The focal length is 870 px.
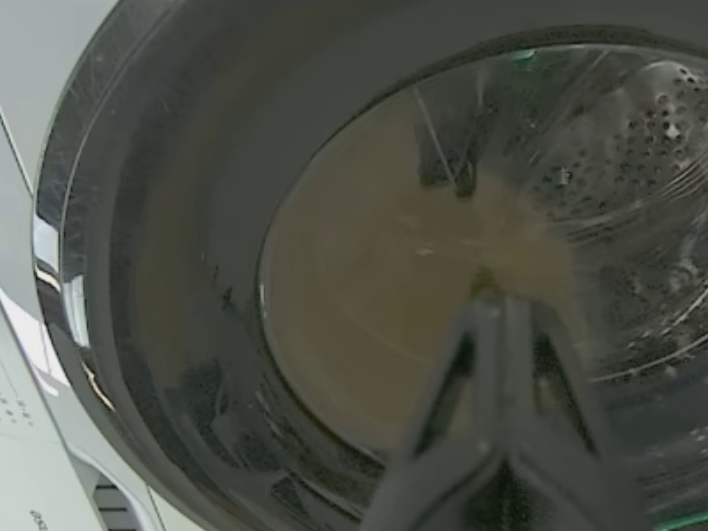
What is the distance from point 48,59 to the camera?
0.401 meters

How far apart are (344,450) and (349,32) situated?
261 millimetres

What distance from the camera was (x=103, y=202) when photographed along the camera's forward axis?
38.3cm

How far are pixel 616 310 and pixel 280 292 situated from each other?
0.622ft

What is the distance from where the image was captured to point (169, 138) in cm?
36.5

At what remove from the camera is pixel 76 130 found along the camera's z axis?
37.0 centimetres

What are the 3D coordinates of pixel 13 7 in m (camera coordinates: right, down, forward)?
(-0.141, -0.108, 0.391)

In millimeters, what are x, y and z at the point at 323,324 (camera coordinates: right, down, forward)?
(-16, 31, 471)

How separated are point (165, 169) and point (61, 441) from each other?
240mm

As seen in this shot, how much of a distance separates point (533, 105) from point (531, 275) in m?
0.103

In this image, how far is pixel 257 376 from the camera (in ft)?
1.527

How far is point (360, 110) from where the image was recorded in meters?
0.357

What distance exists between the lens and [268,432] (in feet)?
1.593

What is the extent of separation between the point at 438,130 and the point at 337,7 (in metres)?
0.104

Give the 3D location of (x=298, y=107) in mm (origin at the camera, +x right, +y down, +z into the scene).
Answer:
(-21, -63, 355)

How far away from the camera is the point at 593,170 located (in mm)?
435

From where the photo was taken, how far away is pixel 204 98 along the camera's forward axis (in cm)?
35.3
